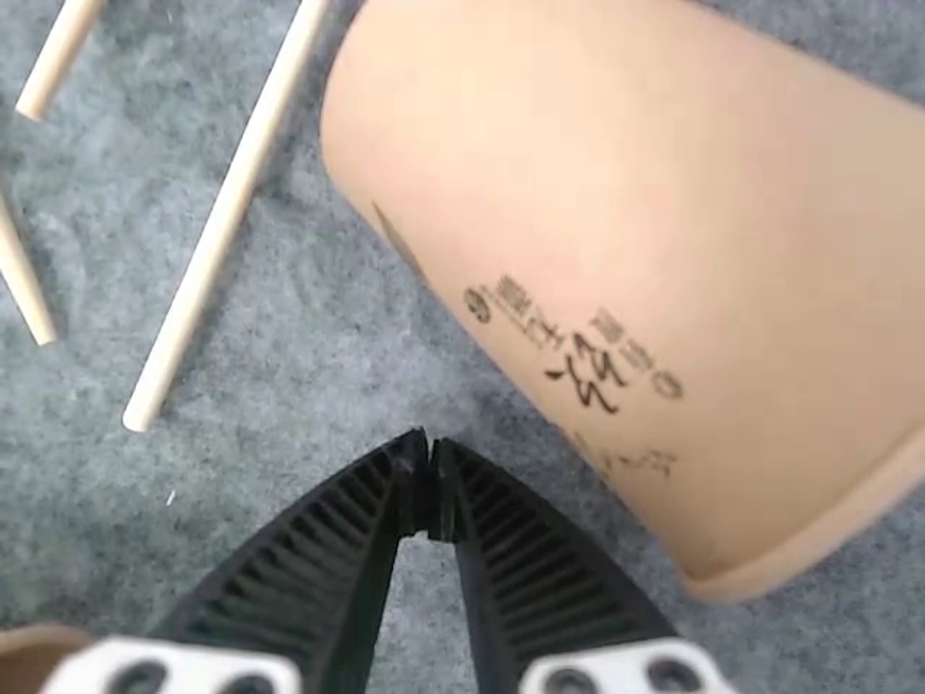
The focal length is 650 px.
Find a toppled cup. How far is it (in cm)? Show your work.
Pixel: (609, 230)
Edge pixels: (502, 367), (839, 71)
Apparent size = √((839 − 502)² + (367 − 71)²) = 449 px
True size ≈ 5.7 cm
Distance from the camera = focal length × true size / apparent size = 650 × 5.7 / 449 = 8.3 cm
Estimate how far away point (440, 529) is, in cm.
11.9
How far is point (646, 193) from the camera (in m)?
0.07
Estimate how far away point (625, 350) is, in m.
0.08
